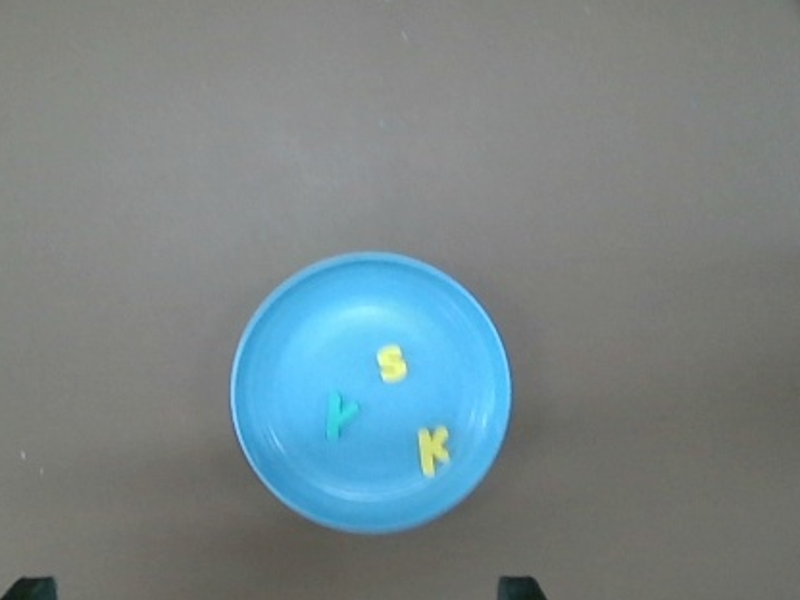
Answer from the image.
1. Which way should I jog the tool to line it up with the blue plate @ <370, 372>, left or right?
right
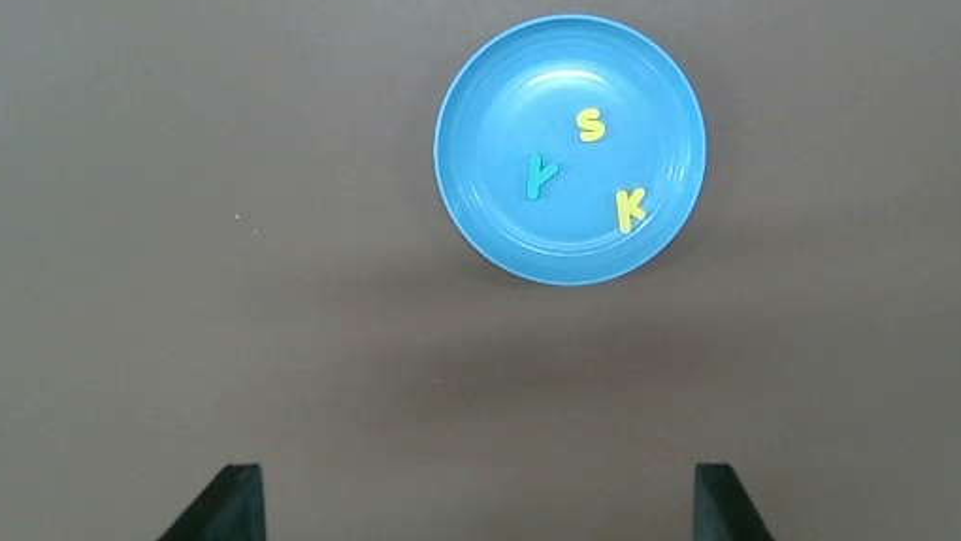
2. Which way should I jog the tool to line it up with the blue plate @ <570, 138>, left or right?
right
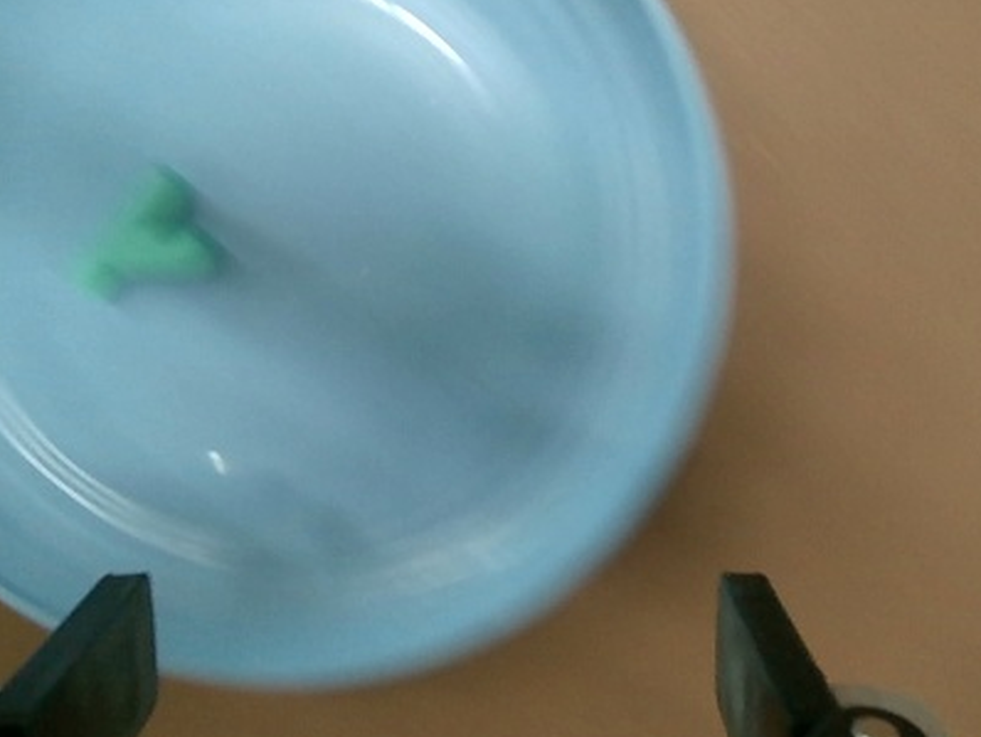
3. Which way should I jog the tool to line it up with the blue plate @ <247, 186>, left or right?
left
